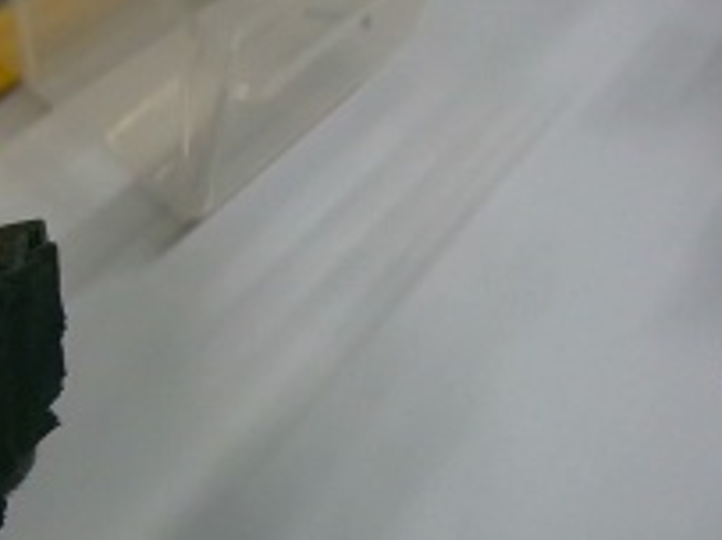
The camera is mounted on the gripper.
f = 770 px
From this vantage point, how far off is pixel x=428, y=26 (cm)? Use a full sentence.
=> In camera coordinates, pixel x=428, y=26 has a depth of 31.2 cm.
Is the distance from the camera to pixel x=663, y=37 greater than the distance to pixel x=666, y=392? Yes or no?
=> yes
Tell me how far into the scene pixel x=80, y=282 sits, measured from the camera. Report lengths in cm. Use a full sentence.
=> The estimated depth of pixel x=80, y=282 from the camera is 22.6 cm.
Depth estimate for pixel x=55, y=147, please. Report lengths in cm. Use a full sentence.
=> The range from the camera to pixel x=55, y=147 is 24.6 cm.
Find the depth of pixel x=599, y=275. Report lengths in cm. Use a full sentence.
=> The camera sees pixel x=599, y=275 at a depth of 27.1 cm.
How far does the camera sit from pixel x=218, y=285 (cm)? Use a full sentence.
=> Judging by eye, pixel x=218, y=285 is 23.5 cm from the camera.
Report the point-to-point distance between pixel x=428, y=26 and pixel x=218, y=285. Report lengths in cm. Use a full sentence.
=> Between pixel x=428, y=26 and pixel x=218, y=285, the distance is 14.8 cm.
